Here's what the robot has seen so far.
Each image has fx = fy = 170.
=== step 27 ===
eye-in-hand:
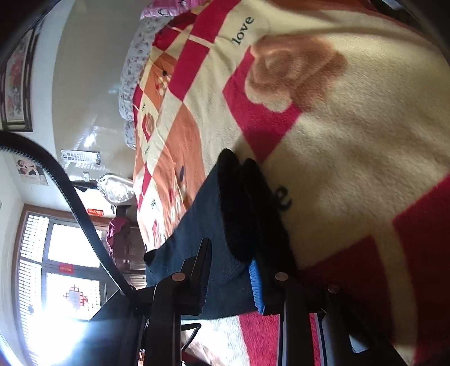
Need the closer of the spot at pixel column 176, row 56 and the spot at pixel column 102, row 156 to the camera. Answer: The spot at pixel column 176, row 56.
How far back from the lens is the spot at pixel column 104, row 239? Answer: 88.1 inches.
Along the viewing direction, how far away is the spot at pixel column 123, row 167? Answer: 66.9 inches.
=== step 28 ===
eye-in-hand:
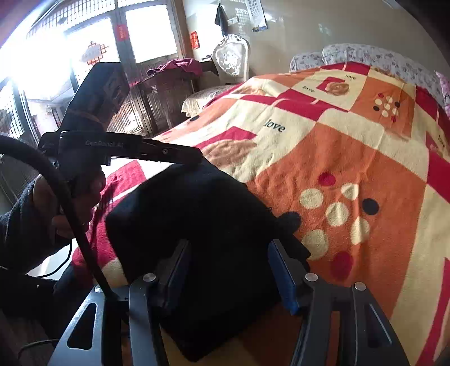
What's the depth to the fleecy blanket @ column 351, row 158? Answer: 9.0 inches.
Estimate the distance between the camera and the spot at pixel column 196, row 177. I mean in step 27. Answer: 10.0 inches.
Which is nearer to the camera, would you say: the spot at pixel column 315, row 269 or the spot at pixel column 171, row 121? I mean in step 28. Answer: The spot at pixel column 315, row 269.
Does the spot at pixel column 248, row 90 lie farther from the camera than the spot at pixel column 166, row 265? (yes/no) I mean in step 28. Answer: Yes.
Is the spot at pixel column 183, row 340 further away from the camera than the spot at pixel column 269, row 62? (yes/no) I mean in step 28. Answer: No.
